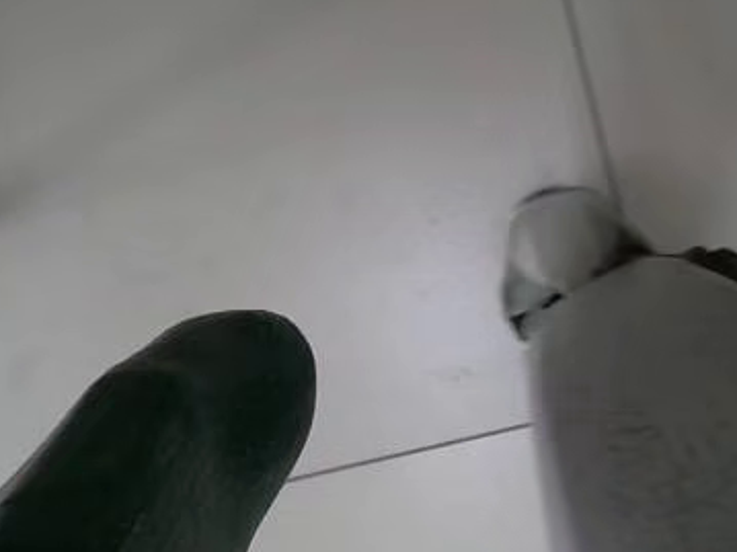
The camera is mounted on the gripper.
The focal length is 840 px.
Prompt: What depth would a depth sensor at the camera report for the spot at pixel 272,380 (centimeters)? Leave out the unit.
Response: 9.4

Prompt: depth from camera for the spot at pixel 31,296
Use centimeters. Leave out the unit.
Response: 66.2

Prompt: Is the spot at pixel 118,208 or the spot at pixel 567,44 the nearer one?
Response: spot at pixel 567,44

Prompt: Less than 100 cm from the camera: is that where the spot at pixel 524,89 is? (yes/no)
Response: yes

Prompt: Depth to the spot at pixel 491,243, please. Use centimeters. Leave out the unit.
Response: 58.7

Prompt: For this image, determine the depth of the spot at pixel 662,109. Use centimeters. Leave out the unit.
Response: 54.6

